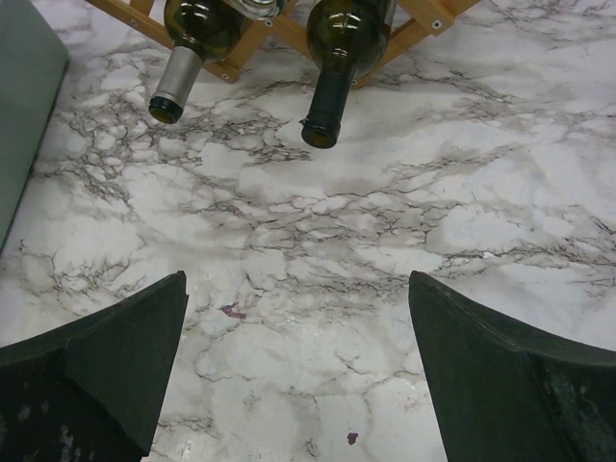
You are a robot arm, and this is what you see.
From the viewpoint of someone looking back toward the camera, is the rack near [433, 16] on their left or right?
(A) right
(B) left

B

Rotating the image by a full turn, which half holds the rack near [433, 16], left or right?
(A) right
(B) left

A

